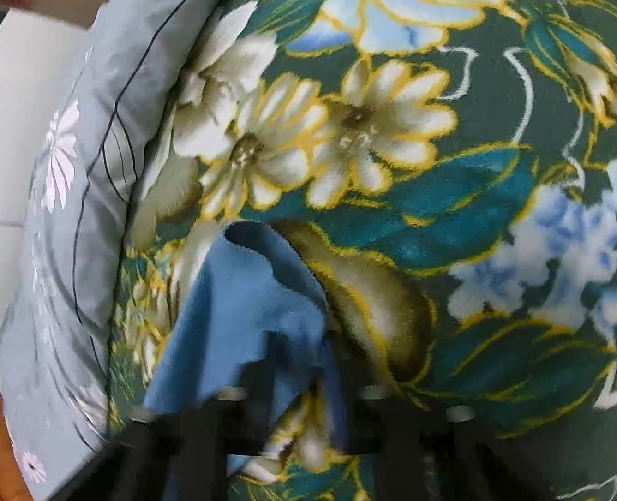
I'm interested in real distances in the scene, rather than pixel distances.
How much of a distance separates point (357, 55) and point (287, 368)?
0.154 m

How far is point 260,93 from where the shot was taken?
0.146 meters

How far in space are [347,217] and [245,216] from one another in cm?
5.6

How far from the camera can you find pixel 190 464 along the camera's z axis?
0.155ft

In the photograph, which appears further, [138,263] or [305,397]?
[138,263]

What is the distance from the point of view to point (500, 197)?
0.088 m

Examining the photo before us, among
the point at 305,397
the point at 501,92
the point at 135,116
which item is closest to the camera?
the point at 501,92

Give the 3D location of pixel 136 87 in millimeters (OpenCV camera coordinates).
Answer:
(-132, -129, 163)

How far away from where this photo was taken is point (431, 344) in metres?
0.097

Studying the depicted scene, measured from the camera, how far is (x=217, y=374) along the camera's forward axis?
136 millimetres

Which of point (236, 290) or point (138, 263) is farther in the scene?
point (138, 263)

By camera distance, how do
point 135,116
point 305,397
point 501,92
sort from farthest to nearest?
point 135,116, point 305,397, point 501,92

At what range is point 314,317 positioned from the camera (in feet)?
0.372

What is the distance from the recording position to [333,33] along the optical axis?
0.124 metres

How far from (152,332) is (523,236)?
9.20 inches

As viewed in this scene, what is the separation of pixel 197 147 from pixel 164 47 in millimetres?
101

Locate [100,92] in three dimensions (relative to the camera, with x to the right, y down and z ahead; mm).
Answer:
(-167, -132, 156)

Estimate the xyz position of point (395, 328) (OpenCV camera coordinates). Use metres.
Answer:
(0.034, 0.030, 0.105)

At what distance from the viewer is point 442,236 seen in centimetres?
9.8

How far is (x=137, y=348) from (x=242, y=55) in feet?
0.802

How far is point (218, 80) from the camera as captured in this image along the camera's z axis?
0.166m

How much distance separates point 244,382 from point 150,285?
5.66 inches

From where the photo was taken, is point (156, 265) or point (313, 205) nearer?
point (313, 205)
